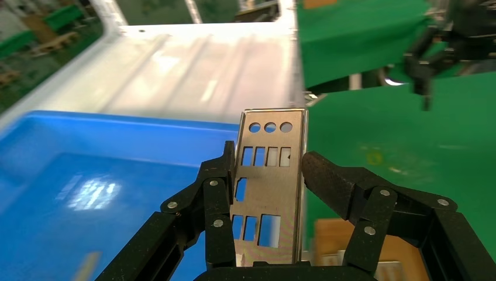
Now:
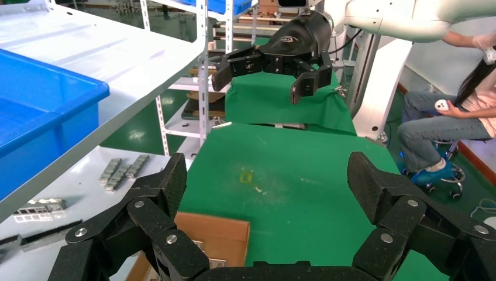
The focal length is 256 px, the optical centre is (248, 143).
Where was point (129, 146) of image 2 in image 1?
hidden
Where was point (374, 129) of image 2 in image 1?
hidden
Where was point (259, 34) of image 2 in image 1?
out of view
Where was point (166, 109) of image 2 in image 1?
hidden
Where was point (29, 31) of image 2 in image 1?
[123, 67]
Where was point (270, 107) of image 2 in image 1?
[345, 58]
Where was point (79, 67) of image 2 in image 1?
[190, 94]
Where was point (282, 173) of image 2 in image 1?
[414, 144]
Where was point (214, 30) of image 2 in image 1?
out of view
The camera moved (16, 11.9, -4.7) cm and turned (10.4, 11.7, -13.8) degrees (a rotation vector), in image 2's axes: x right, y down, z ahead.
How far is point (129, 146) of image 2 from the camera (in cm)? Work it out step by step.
Match in image 1: hidden, so can't triangulate
Depth by eye ≈ 221.3 cm
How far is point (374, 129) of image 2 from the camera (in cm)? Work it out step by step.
Match in image 1: hidden, so can't triangulate
Depth by eye ≈ 202.1 cm
